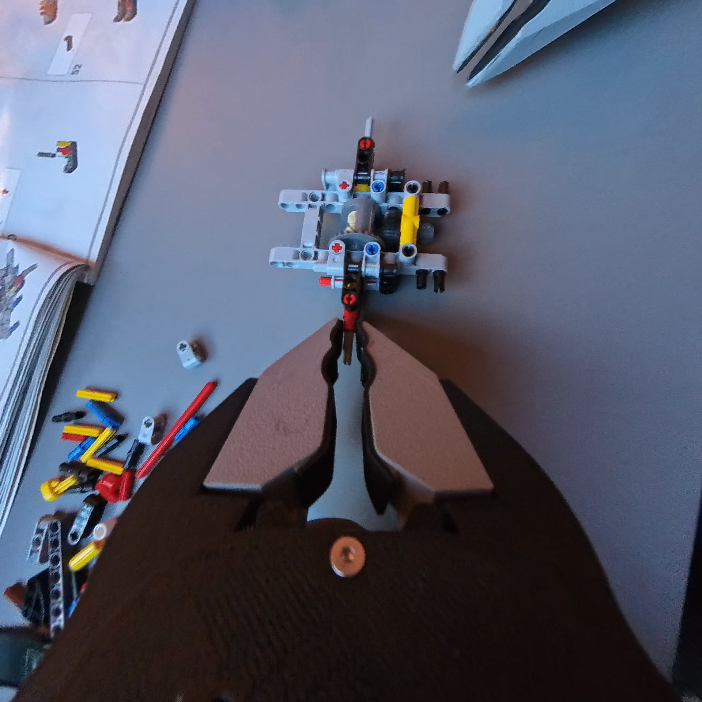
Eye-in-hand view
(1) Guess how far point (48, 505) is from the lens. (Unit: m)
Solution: Its depth is about 0.167 m.
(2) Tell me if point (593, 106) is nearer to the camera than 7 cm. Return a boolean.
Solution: false
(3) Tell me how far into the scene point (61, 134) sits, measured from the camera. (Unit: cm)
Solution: 20.2 cm, roughly.
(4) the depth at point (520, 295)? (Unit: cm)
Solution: I'd estimate 14.5 cm.
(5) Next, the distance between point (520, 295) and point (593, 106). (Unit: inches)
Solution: Estimated: 4.3 in.
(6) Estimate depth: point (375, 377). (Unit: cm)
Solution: Its depth is about 9.6 cm.
